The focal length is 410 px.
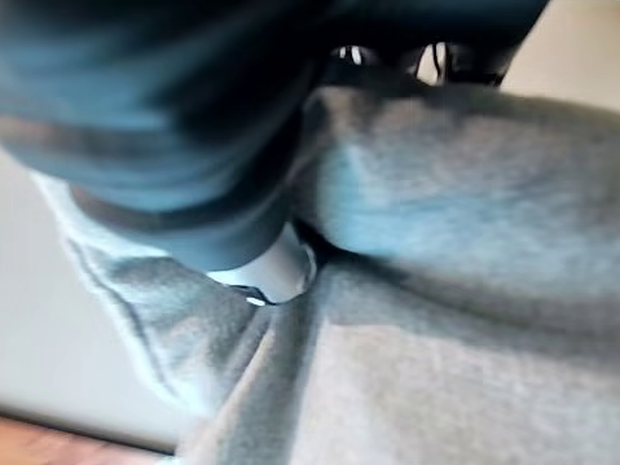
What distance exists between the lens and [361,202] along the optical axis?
0.316 ft

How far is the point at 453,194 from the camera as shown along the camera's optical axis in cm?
9.0

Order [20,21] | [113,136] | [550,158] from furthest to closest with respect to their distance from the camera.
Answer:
[550,158] → [113,136] → [20,21]

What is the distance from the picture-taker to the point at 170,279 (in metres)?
0.104

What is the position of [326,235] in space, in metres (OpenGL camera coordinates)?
(0.004, -0.001, -0.108)

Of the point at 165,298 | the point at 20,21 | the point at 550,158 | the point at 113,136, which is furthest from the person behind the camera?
the point at 165,298

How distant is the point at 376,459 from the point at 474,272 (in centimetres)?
5.2

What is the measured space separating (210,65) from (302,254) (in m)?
0.058

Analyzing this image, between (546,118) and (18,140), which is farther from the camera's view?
(546,118)

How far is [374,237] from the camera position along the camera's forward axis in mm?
103

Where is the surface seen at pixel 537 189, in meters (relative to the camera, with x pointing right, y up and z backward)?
(0.046, 0.009, -0.086)

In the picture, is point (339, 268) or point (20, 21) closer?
point (20, 21)

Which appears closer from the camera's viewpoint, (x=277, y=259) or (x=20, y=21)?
(x=20, y=21)

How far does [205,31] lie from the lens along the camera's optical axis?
2.01 inches

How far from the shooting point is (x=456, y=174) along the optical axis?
3.46 inches

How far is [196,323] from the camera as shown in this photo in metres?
0.112

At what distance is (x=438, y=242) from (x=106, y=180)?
72 mm

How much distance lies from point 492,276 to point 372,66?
0.056 meters

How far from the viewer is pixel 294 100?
3.00 inches

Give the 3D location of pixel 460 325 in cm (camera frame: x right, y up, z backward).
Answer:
(3.7, -2.3, -10.2)

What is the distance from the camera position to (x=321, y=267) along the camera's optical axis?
11.7cm

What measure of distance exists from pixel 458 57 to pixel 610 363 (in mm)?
76

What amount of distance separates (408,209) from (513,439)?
58 millimetres
